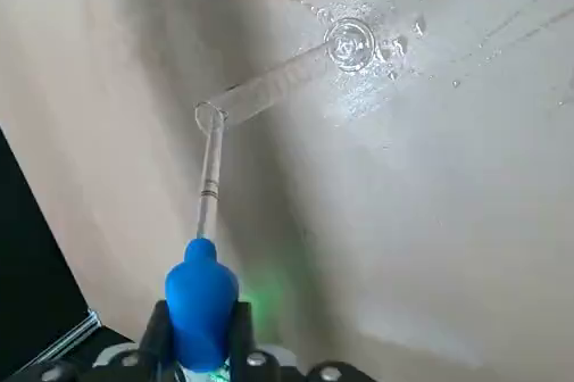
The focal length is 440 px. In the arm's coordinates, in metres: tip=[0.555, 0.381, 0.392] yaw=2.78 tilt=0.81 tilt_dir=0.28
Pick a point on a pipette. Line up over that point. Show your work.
Pipette: at (202, 280)
Going straight down, the gripper lands at: (491, 52)
Gap right in the image: about 0.002 m
Gap up in the image: about 0.024 m (measured in the arm's xy plane; from this camera angle, the point appears below the landing spot)
Image right, in the arm's axes = (cos(yaw), sin(yaw)) = (cos(2.78), sin(2.78)) = (-0.935, 0.354)
Image up, in the arm's axes = (-sin(yaw), cos(yaw)) = (-0.354, -0.935)
Move = gap right * image right + gap up * image up = 0.002 * (-0.935, 0.354) + 0.024 * (-0.354, -0.935) = (-0.010, -0.022) m
Target = tip + move = (0.555, 0.381) + (-0.010, -0.022) = (0.545, 0.359) m
Length of the move = sqrt((-0.010)^2 + (-0.022)^2) = 0.024 m
Lined up already (within 0.02 m)? 0.024 >= 0.02, so no
